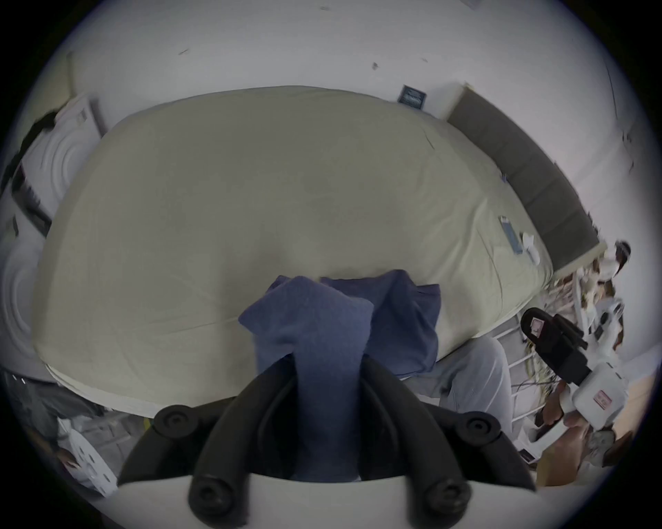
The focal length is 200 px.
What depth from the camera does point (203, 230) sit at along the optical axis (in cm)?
26.9

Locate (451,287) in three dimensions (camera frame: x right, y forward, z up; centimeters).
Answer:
(23.1, 32.9, -4.3)

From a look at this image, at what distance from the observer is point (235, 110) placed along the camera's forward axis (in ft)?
1.470

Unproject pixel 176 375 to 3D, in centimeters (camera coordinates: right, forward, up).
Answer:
(-20.4, 17.6, -14.6)

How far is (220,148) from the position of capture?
0.355 metres

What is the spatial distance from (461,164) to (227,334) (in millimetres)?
861

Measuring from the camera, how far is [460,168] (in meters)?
0.550

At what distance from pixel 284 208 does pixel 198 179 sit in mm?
200

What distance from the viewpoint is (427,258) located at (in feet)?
1.125

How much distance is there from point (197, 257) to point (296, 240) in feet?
0.518

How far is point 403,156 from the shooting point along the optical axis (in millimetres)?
480

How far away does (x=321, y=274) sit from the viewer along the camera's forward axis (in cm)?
28.3

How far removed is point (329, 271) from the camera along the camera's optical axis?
11.35 inches

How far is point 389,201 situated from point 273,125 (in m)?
0.376

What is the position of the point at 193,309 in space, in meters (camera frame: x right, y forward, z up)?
(-0.188, 0.220, -0.061)

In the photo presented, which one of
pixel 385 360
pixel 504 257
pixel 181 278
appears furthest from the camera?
pixel 504 257

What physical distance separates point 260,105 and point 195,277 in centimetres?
60.8

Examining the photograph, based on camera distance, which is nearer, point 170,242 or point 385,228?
point 170,242

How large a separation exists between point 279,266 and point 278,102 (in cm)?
62.4

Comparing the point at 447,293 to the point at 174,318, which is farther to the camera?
the point at 447,293

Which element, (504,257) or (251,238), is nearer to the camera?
(251,238)

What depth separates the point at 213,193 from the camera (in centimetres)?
30.1

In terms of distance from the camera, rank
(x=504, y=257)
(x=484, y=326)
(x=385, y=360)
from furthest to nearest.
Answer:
1. (x=504, y=257)
2. (x=484, y=326)
3. (x=385, y=360)
